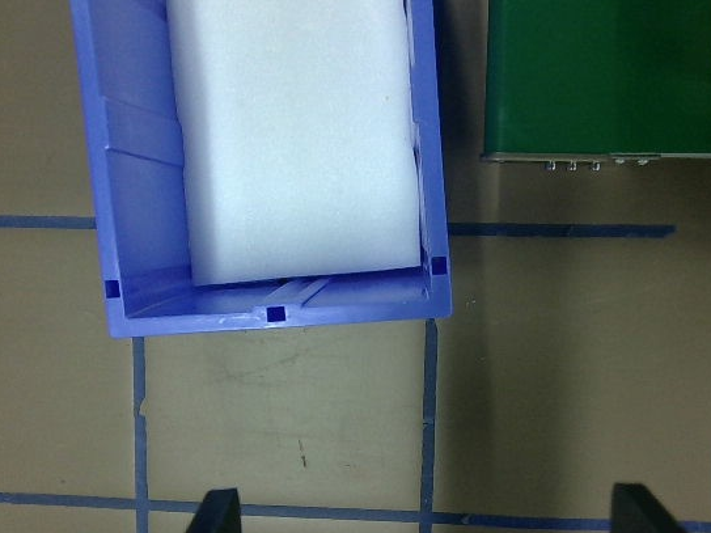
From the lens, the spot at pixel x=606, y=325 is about 467 mm away.
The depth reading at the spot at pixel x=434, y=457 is 491 mm.
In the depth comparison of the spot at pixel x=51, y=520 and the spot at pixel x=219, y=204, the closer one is the spot at pixel x=219, y=204.
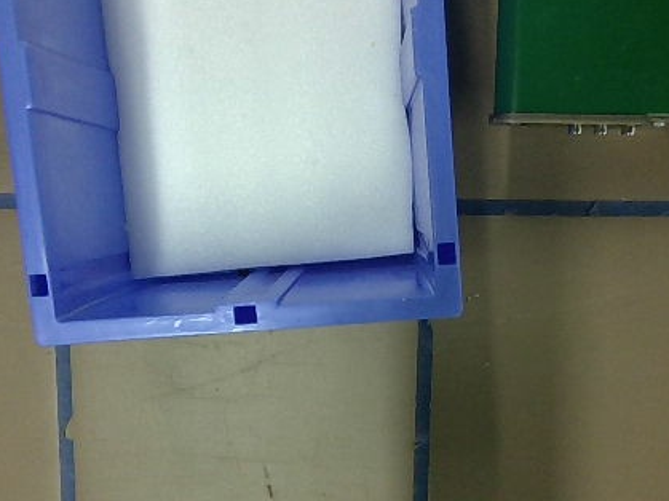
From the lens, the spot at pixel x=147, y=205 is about 446 mm away.
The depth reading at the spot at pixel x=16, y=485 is 511 mm.
